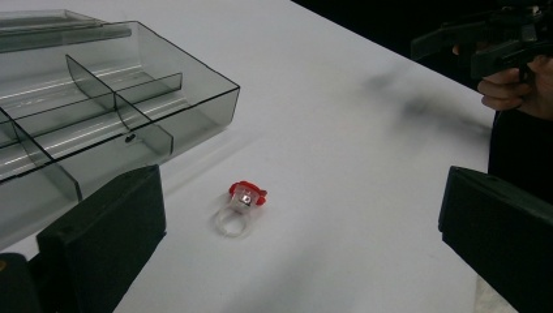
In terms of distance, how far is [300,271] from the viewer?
6.62 inches

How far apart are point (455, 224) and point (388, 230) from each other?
0.144m

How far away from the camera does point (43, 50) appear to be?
205mm

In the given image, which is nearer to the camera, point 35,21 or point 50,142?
point 50,142

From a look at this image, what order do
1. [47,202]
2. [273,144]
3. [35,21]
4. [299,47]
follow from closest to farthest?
1. [47,202]
2. [273,144]
3. [35,21]
4. [299,47]

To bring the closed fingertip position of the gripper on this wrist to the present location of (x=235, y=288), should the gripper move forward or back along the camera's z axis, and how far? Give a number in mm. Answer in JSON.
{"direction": "forward", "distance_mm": 38}

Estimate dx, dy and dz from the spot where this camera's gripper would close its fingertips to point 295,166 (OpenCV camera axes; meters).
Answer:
(0.006, 0.000, 0.121)

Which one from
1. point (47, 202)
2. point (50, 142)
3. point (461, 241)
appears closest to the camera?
point (461, 241)

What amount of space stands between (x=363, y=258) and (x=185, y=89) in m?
0.194

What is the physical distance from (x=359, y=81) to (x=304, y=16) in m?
0.243

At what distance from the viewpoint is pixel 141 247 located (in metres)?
0.074

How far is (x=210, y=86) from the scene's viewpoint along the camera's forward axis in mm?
227

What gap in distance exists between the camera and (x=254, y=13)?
487 mm

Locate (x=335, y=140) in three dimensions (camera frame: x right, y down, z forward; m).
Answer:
(0.058, -0.016, 0.278)

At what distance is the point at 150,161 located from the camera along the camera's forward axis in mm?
180

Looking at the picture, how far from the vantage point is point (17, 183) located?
0.114m

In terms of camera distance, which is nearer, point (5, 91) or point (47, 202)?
point (47, 202)

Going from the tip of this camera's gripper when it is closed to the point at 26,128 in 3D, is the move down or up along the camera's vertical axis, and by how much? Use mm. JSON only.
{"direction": "up", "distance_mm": 24}

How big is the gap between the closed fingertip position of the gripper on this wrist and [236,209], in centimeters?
8.0

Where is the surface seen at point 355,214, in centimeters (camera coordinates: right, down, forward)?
(5.9, 4.4, 21.4)

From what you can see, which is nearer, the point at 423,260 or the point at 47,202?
the point at 47,202

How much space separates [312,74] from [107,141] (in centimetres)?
28.6

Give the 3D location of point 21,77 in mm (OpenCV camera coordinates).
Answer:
(-189, -59, 208)

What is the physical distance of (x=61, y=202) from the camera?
0.460 ft

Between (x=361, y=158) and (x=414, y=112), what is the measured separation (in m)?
0.161

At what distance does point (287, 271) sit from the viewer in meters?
0.166

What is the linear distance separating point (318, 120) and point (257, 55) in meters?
0.139
